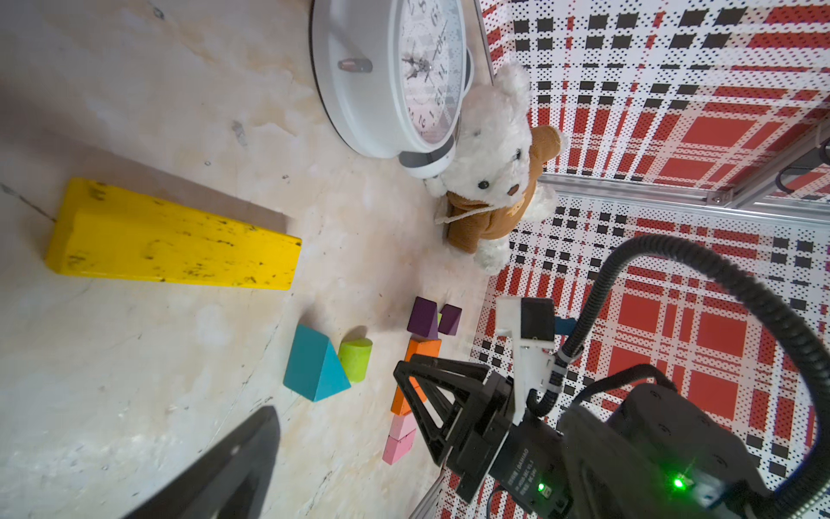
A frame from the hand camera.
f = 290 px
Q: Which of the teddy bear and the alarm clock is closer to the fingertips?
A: the alarm clock
